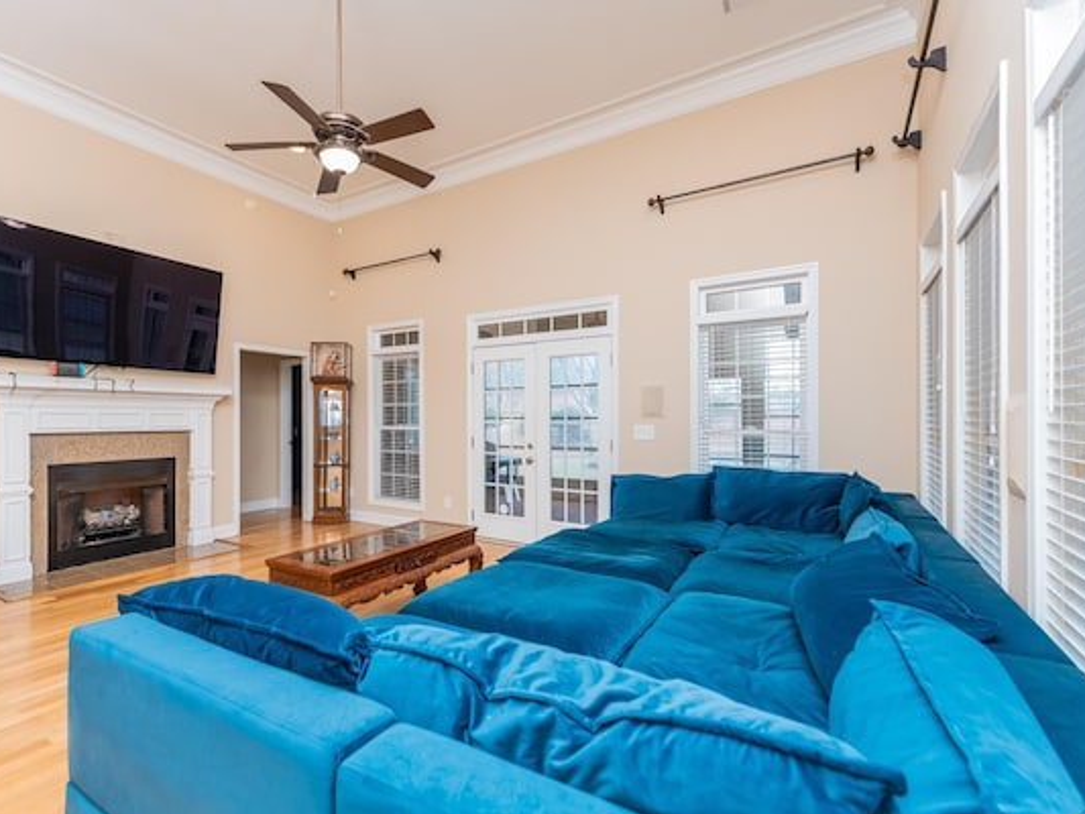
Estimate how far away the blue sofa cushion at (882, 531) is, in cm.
202.8
